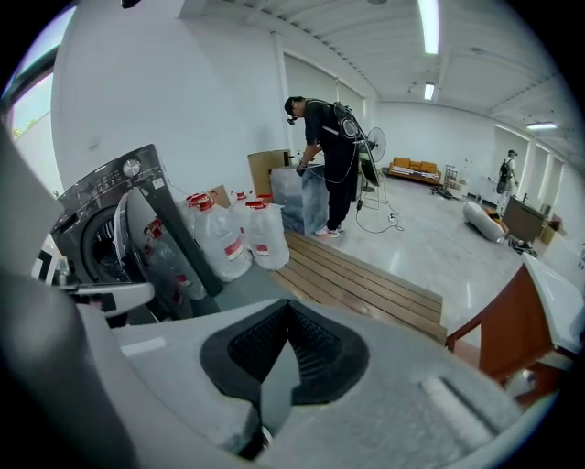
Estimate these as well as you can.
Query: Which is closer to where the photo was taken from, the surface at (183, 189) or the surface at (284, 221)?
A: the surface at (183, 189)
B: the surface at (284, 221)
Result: A: the surface at (183, 189)
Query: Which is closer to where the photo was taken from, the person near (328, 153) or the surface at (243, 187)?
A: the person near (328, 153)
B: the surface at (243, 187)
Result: A: the person near (328, 153)
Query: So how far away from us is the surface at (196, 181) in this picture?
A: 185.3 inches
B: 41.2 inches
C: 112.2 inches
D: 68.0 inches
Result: B: 41.2 inches
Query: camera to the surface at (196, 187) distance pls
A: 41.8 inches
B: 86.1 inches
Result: A: 41.8 inches
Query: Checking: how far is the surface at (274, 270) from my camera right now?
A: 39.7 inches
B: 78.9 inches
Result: A: 39.7 inches
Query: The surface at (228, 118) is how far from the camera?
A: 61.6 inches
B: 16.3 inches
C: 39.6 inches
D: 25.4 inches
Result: C: 39.6 inches
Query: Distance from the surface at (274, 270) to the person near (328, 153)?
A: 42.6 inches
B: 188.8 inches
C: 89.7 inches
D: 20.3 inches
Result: A: 42.6 inches
